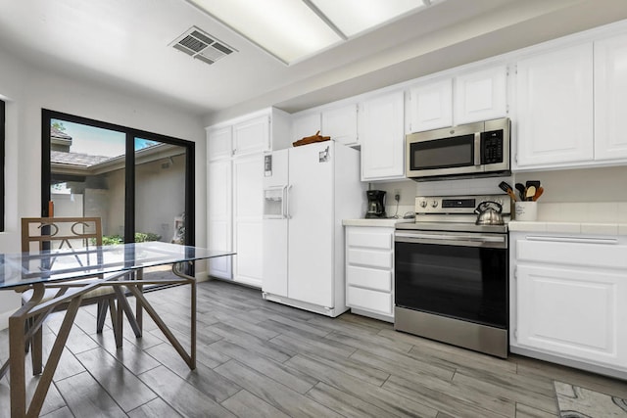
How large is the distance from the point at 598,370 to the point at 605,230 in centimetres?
88

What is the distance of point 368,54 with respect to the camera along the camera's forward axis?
8.28 feet

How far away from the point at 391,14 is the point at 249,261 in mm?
2981

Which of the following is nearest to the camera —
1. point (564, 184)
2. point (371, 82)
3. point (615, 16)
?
point (615, 16)

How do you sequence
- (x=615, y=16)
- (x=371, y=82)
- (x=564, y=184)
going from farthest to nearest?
1. (x=371, y=82)
2. (x=564, y=184)
3. (x=615, y=16)

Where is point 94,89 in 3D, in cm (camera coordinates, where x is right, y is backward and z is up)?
(-246, -321, 134)

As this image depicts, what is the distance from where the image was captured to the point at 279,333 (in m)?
2.39

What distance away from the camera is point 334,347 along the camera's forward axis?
2154mm

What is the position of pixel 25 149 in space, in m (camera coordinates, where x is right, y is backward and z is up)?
(-2.73, -2.72, 0.57)

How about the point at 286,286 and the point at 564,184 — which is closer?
the point at 564,184

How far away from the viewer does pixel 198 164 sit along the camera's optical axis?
426 cm

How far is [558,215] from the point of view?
2289mm

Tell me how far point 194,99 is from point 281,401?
11.5 feet

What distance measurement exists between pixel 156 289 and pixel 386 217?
121 inches

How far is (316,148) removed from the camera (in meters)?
2.83

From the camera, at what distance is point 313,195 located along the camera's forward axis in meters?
2.85

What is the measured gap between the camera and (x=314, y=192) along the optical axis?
2.84 metres

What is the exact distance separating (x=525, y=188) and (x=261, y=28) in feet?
8.05

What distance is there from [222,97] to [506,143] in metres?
3.09

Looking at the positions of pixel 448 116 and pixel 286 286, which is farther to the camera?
pixel 286 286

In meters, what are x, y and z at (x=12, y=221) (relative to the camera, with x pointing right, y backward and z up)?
(-2.79, -2.64, -0.12)

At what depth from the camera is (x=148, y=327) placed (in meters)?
2.51

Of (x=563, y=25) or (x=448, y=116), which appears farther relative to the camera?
(x=448, y=116)
